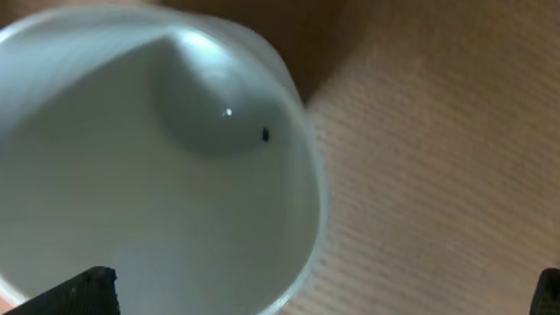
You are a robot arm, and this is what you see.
which nearer pixel <40, 292> vs pixel <547, 23> - Pixel <40, 292>.
pixel <555, 221> depth value - 17.9 cm.
pixel <528, 15> z-depth - 14.8 cm.
depth reading for pixel <243, 78> - 15.8 cm.
point-to-point distance pixel <547, 23>–pixel <243, 78> - 11.2 cm.
viewer distance to pixel <186, 94> - 16.2 cm.
